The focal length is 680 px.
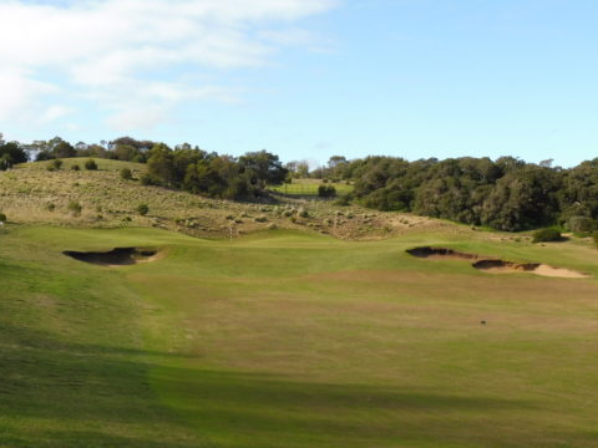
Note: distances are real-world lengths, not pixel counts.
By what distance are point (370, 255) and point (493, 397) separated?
111 feet

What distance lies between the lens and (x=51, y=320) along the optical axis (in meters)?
24.3

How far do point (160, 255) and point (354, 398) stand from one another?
36.1 metres

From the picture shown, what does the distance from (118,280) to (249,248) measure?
52.9 ft

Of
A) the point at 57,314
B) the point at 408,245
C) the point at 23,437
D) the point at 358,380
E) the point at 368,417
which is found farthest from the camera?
the point at 408,245

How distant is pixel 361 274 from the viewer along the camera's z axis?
1761 inches

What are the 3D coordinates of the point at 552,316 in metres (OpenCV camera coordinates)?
(11.81, 4.33, 31.26)

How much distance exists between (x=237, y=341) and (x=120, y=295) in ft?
37.5

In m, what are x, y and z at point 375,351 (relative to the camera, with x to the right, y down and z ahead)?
(2.61, 4.34, 23.07)

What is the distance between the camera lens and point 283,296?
36285mm

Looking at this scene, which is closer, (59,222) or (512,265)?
(512,265)

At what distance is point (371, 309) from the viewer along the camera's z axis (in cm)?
3291

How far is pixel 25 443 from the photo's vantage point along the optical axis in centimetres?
1037

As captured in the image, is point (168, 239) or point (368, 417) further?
point (168, 239)

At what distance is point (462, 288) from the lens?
41.6 metres

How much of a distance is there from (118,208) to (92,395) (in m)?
67.5

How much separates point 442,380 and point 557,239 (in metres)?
48.5

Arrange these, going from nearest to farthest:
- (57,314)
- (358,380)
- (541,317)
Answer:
(358,380), (57,314), (541,317)

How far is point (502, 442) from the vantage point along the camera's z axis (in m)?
13.1

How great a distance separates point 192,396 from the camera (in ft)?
52.0

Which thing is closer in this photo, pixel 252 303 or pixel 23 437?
pixel 23 437

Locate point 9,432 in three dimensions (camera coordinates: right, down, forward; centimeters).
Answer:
(-452, 326, 1083)

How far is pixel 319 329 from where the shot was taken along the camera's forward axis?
27145 mm
